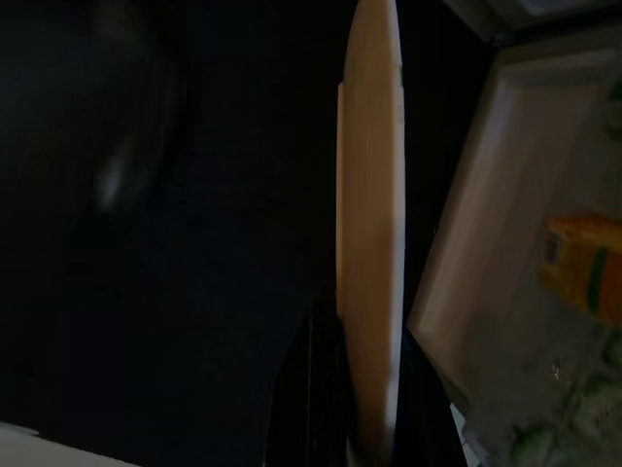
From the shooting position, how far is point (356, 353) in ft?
0.243

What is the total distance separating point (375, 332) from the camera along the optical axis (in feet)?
0.220

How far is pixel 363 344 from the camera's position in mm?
71

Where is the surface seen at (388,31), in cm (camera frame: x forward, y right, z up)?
(6.9, 1.4, 3.5)

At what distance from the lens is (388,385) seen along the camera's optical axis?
0.063 meters

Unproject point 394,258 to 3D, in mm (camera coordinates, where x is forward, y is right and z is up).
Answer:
(62, 13, -5)

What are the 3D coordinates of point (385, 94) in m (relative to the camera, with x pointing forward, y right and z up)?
(0.068, 0.013, 0.023)

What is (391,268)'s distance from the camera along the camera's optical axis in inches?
2.45

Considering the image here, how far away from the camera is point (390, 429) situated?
0.063 meters

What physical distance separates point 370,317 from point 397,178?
24 mm

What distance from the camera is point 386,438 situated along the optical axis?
0.064 meters

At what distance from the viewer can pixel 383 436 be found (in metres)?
0.065

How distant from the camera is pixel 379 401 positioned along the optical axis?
0.065m
